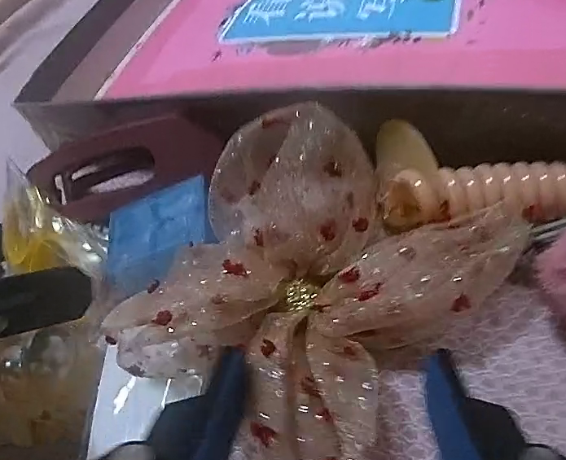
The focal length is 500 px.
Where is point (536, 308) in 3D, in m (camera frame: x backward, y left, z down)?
(-0.123, -0.069, 0.022)

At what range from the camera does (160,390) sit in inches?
5.69

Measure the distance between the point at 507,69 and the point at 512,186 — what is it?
71 mm

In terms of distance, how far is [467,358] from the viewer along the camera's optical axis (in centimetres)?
12.3

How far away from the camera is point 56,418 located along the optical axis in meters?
0.155

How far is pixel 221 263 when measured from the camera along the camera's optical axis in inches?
5.06

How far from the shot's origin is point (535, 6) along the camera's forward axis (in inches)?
7.42

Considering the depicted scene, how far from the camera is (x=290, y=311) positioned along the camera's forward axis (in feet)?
0.407

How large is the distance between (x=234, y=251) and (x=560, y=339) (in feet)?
0.295

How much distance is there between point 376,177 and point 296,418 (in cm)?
7.1

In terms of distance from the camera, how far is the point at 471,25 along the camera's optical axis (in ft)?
0.638

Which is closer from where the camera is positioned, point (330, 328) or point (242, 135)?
point (330, 328)

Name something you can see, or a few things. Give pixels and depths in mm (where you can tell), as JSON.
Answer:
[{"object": "sheer ribbon bow", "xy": [315, 291], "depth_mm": 128}, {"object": "blue block clip", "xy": [164, 217], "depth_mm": 164}, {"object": "peach spiral tie", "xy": [527, 185]}]

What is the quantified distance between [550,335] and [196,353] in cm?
9.4

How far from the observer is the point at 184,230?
0.157 metres

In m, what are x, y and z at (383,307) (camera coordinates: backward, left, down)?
(-0.115, -0.024, 0.018)

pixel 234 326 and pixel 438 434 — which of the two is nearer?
pixel 438 434
